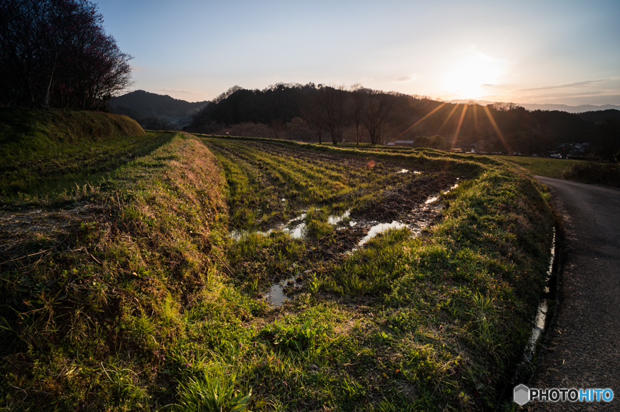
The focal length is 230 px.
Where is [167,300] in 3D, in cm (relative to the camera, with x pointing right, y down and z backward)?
(-198, 131, -312)

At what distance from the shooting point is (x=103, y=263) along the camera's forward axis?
2688mm

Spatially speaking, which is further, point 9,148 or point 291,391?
point 9,148

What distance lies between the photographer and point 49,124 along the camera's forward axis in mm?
15883

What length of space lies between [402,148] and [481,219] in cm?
2785

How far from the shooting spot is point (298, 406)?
236 cm

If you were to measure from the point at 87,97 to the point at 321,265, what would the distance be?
45717 mm

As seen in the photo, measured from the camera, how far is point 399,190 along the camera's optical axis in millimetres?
10680

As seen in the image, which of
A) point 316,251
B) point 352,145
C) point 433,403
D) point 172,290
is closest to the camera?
point 433,403

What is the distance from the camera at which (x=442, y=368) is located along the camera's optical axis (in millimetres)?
2648

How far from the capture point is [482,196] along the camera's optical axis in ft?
28.6

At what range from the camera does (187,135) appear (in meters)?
35.3

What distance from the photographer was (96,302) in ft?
7.85

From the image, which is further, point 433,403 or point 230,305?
point 230,305

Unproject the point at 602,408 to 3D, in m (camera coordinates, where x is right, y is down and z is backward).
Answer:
(3.22, 2.23, -2.48)

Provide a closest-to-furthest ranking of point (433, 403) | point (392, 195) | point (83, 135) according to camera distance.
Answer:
point (433, 403), point (392, 195), point (83, 135)

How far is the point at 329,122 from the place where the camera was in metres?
50.0

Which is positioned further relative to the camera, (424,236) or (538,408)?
(424,236)

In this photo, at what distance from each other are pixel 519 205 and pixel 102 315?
11035 mm

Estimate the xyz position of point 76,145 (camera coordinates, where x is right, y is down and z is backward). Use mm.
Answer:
(-16756, -4325, -16156)

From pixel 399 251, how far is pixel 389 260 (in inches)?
19.4

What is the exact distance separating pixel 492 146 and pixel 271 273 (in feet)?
279

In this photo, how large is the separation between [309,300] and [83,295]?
9.93 feet
